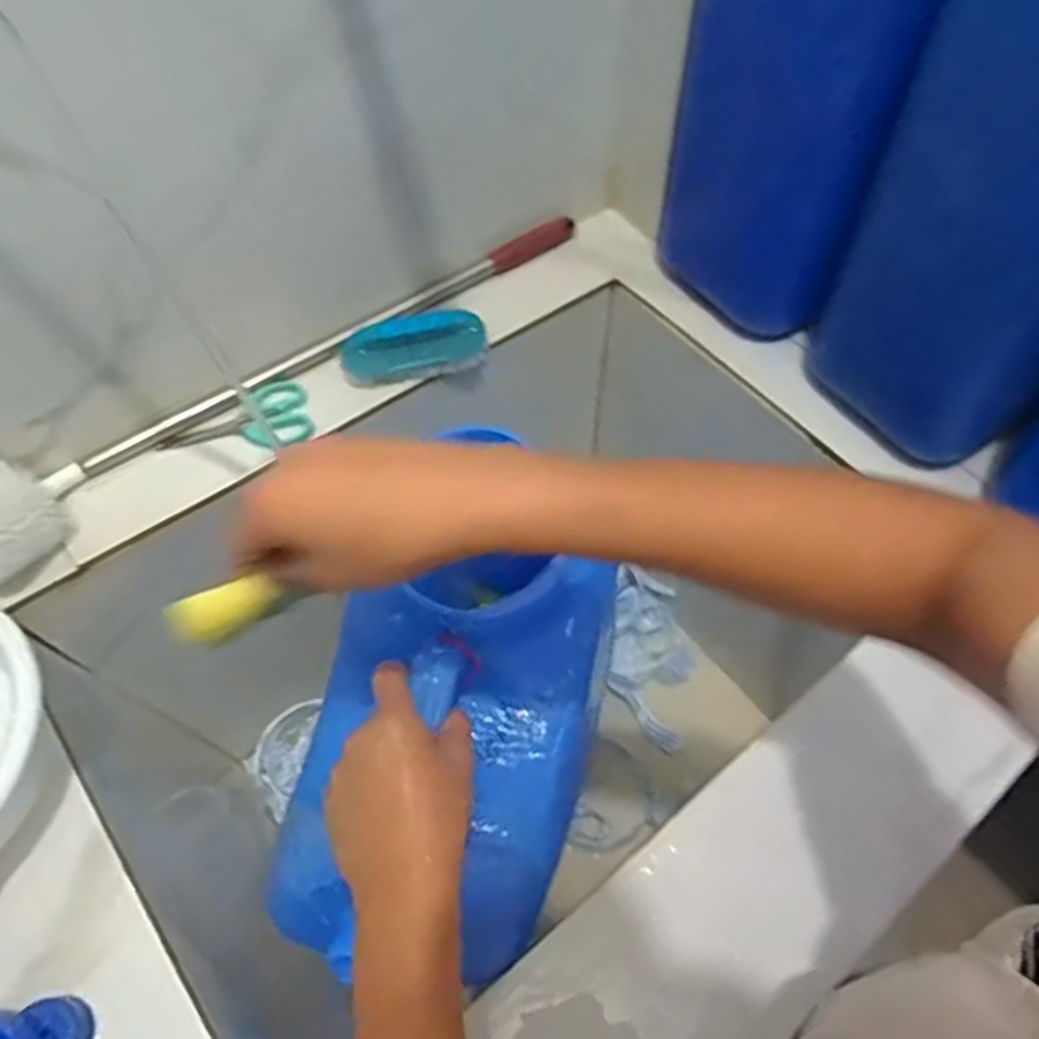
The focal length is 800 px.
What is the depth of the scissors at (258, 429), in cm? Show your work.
Opposite edges: (158, 447), (307, 402)
True size across the view ~ 12.8 cm
Apparent size = sqrt((307 - 158)**2 + (447 - 402)**2) = 156 px
Depth = focal length * true size / apparent size = 800 * 12.8 / 156 = 65.6 cm
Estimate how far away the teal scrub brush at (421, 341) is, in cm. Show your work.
Opposite edges: (339, 360), (486, 332)
True size across the view ~ 12.8 cm
Apparent size = sqrt((486 - 339)**2 + (360 - 332)**2) = 150 px
Depth = focal length * true size / apparent size = 800 * 12.8 / 150 = 68.3 cm
